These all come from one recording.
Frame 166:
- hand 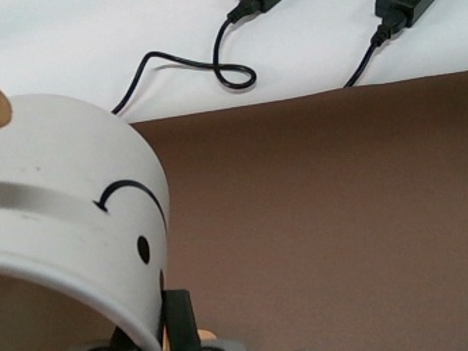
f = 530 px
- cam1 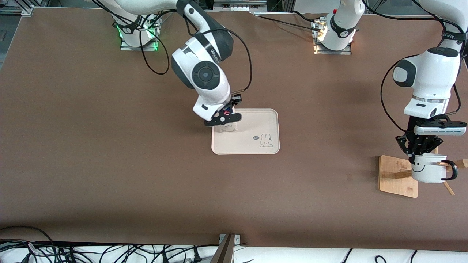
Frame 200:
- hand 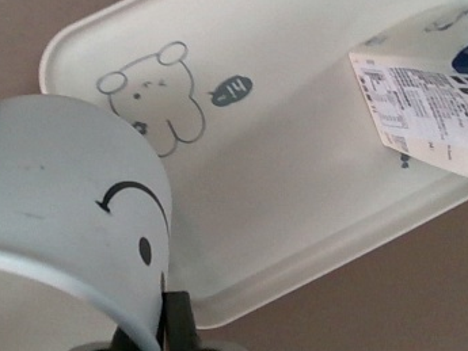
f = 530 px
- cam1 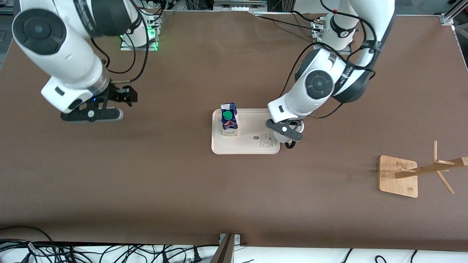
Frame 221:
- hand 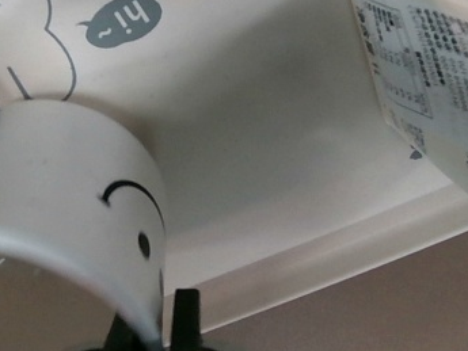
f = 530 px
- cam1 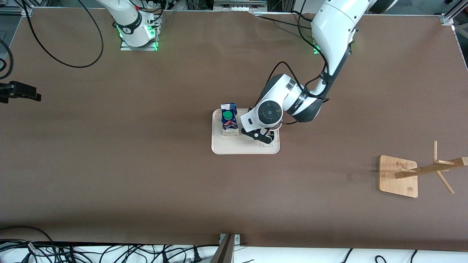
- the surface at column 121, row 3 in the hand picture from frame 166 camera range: 67.2 centimeters.
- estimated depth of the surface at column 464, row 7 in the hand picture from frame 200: 27.6 centimeters.
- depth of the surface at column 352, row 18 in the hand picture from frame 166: 60.0 centimeters.
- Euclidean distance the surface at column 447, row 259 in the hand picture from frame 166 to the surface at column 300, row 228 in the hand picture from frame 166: 11.4 centimeters.
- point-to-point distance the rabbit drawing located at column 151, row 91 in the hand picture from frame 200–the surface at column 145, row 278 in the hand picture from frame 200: 20.2 centimeters.
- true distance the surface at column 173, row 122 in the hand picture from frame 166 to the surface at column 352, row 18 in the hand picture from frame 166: 24.4 centimeters.
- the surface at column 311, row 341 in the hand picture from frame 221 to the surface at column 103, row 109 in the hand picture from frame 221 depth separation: 8.4 centimeters.
